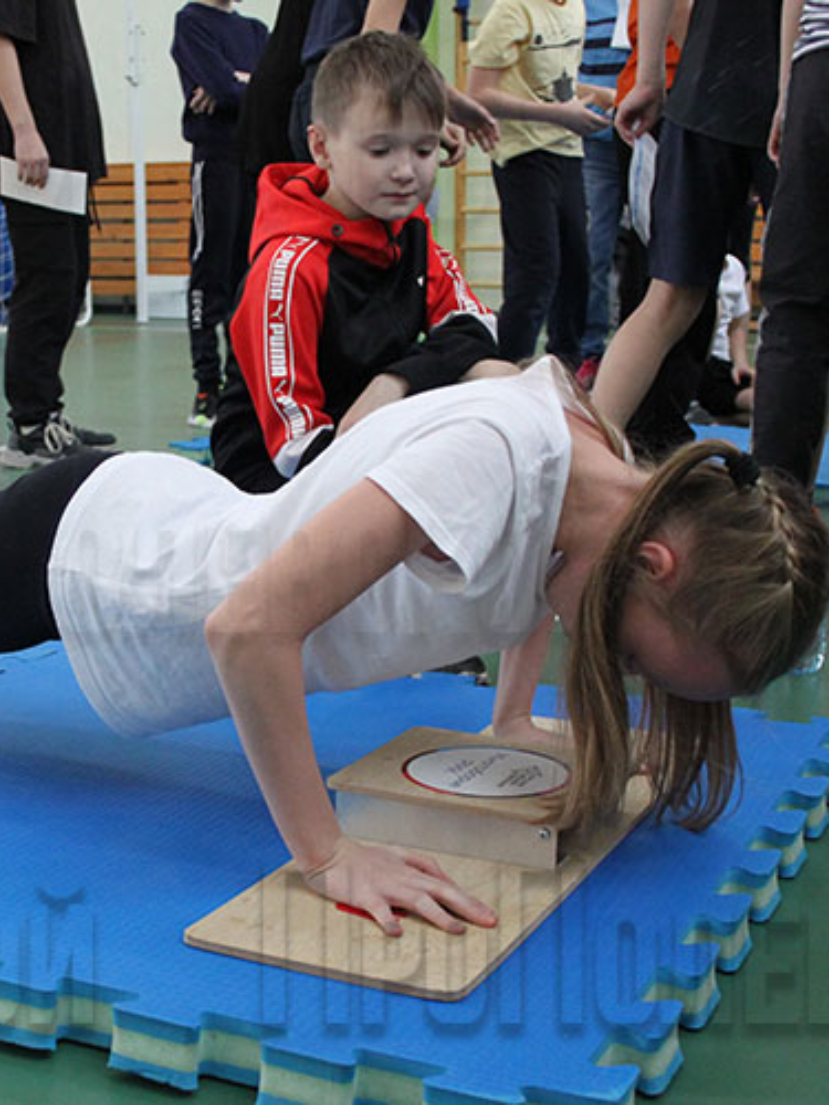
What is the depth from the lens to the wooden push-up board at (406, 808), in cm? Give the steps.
Opposite edges: (183, 939), (645, 779)
Real size across the line of sight ≈ 41.2 cm
Apparent size = sqrt((645 - 183)^2 + (939 - 779)^2) = 489 px
Focal length ≈ 1600 px
Distance from the camera = focal length * real size / apparent size = 1600 * 41.2 / 489 = 134.8 cm
